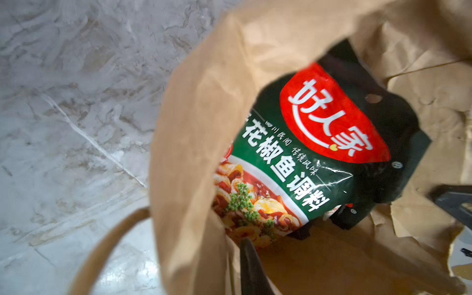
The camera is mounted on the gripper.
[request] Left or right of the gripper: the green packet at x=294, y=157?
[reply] Right.
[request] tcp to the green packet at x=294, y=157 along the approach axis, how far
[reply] 77 millimetres.
